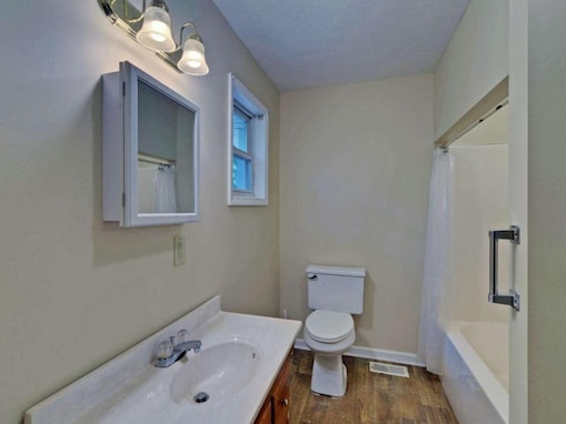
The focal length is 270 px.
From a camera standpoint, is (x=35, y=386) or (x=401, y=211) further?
(x=401, y=211)

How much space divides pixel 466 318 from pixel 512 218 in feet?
5.29

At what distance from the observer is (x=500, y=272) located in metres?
2.22

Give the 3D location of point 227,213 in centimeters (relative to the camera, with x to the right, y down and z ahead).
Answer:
(-35, 1, 168)

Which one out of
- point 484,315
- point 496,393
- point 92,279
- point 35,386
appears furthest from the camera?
point 484,315

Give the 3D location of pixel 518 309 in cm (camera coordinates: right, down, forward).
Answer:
(79, 33, 94)

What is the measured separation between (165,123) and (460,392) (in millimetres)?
2238

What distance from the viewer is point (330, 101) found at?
2.56 meters

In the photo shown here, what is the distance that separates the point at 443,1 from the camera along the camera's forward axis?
1509mm

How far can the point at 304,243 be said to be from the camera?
2656 mm

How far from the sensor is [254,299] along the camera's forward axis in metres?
2.05

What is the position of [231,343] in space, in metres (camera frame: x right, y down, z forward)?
(-0.23, 0.59, 1.23)

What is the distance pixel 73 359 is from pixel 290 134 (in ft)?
7.65

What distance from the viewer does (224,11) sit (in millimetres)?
1566

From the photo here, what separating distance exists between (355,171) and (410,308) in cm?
130

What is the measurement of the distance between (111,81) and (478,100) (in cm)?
166

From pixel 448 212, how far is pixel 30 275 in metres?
2.43

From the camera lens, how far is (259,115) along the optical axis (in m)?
2.27

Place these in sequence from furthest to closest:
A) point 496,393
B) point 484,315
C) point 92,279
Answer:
point 484,315
point 496,393
point 92,279

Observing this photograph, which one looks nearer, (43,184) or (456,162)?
(43,184)

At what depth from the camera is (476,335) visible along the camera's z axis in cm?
214

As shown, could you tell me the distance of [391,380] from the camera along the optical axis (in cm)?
219

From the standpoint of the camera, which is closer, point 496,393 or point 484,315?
point 496,393
